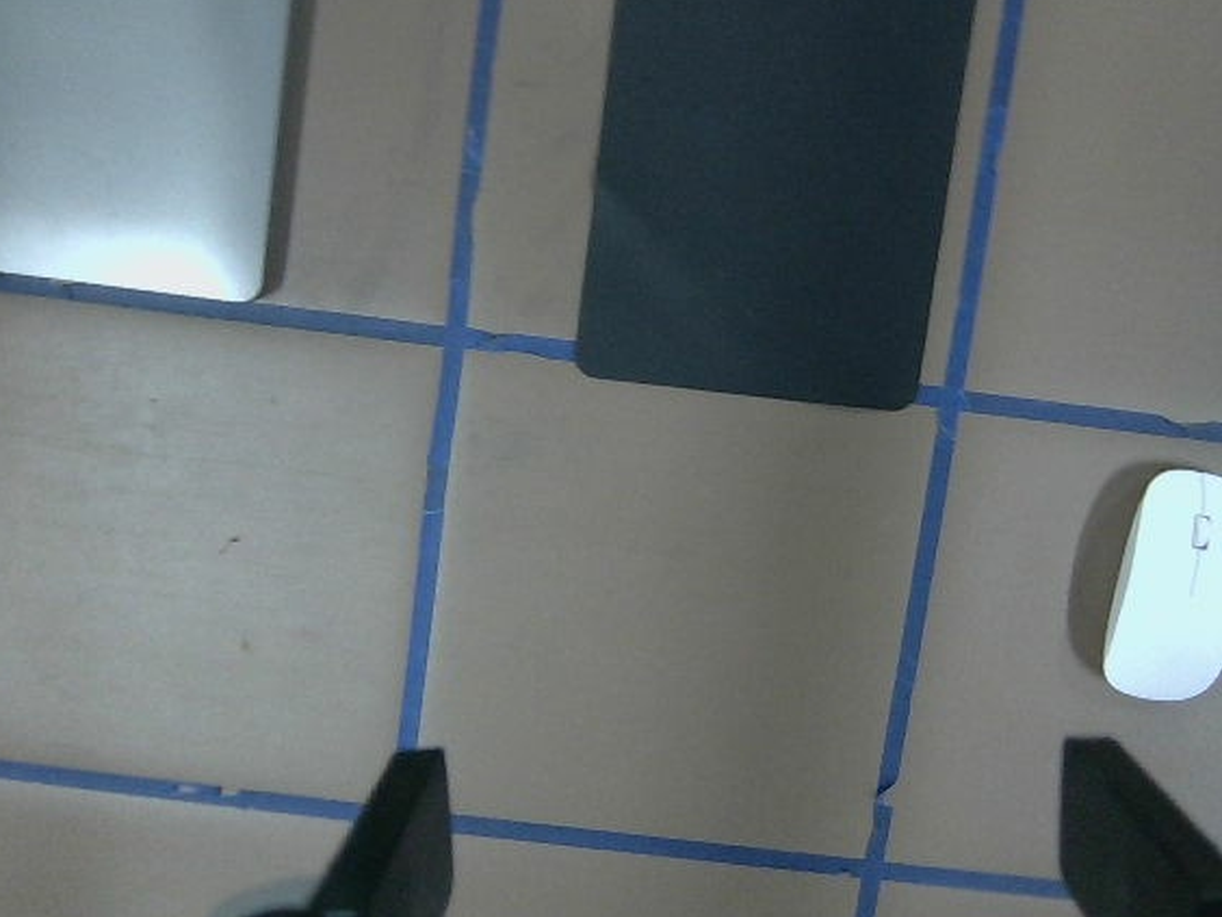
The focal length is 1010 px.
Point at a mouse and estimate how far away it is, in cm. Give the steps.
Position in the image: (1192, 543)
Opposite edges: (1156, 699), (1209, 473)
Size in pixels = √((1209 - 1156)² + (699 - 473)²) = 232 px
Real size ≈ 11.2 cm
Distance = focal length · real size / size in pixels = 1010 · 11.2 / 232 = 48.8 cm
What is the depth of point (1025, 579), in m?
0.492
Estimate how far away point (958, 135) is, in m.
0.467
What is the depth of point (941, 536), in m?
0.489
